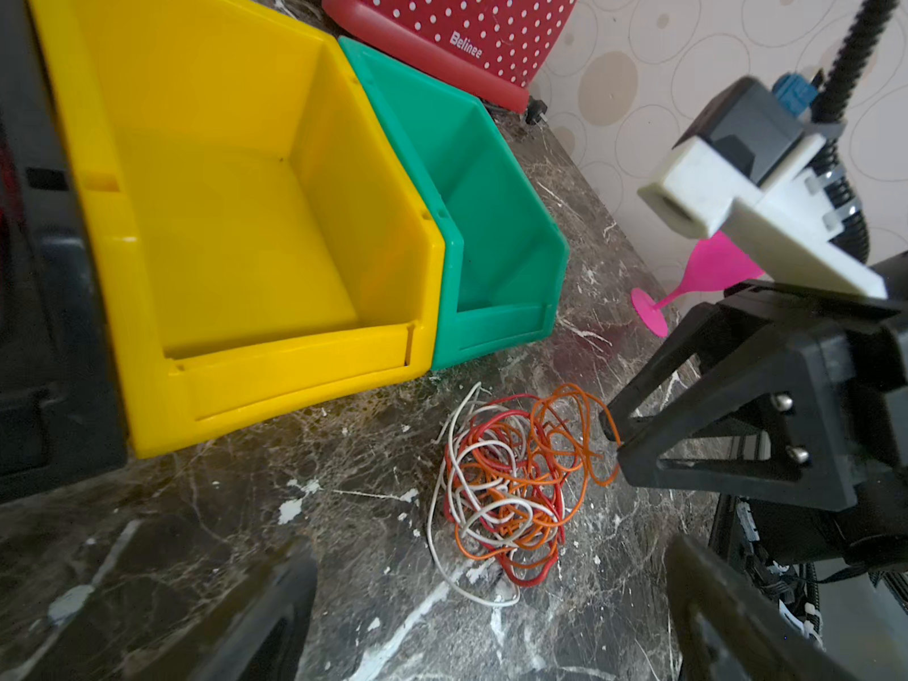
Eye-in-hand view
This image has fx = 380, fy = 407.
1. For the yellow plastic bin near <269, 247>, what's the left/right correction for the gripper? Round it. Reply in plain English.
Lining my fingers up with the yellow plastic bin near <269, 247> takes a sideways move of 5 in to the left.
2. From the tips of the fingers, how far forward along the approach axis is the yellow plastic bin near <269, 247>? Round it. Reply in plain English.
Counting only the direction the gripper points, the yellow plastic bin near <269, 247> is ahead of the jaw tips by 6 in.
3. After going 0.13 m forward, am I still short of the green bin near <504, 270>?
Yes.
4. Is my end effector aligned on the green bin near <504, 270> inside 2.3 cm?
Yes.
